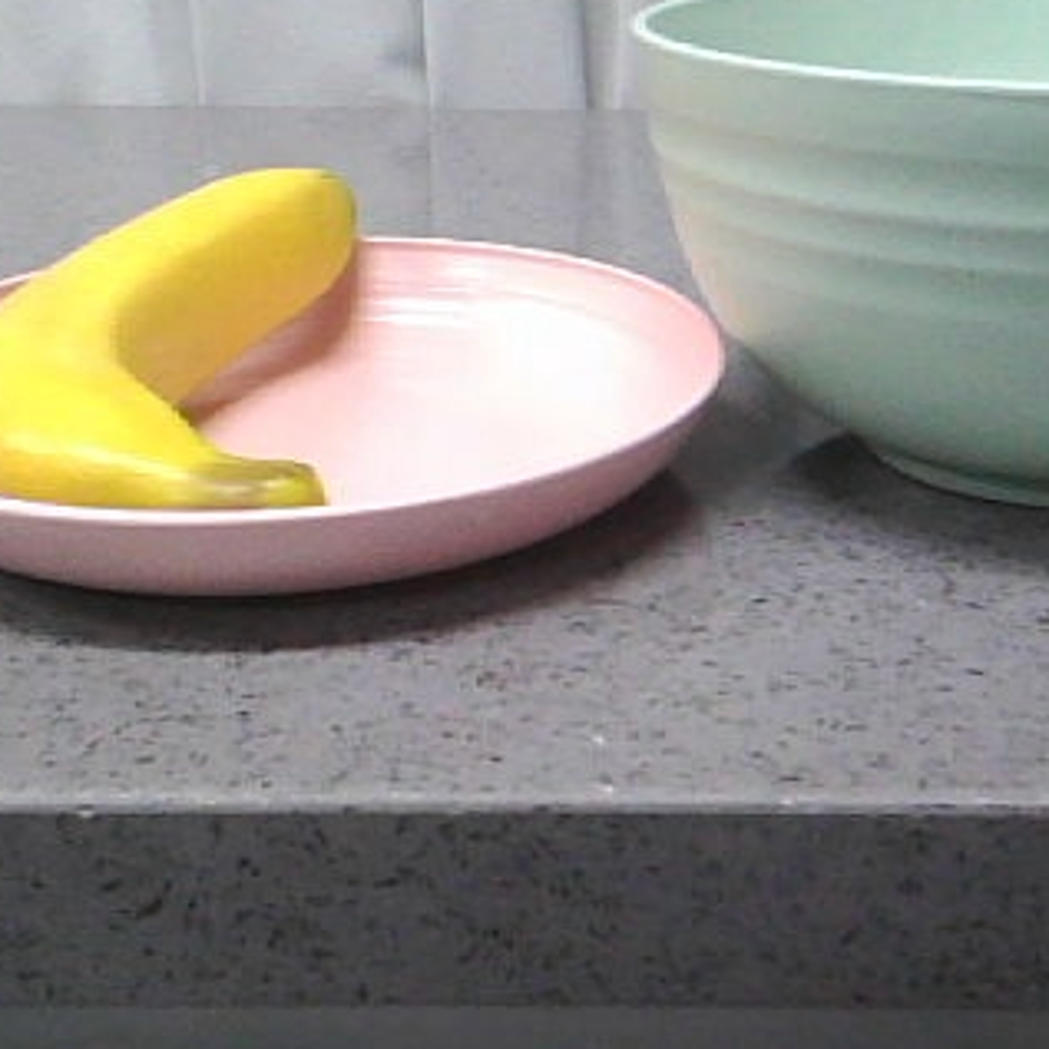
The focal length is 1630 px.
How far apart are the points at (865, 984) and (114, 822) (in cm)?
12.2
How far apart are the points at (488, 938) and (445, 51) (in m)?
0.653
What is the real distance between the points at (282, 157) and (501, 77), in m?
0.121
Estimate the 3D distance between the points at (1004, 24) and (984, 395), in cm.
18.5
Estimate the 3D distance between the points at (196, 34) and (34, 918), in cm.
66.8
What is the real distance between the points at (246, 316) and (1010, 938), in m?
0.237
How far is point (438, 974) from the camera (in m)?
0.263
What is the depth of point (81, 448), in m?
0.290
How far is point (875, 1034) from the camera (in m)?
0.293
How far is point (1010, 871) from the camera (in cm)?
25.4
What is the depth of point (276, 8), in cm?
81.7
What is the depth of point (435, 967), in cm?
26.2
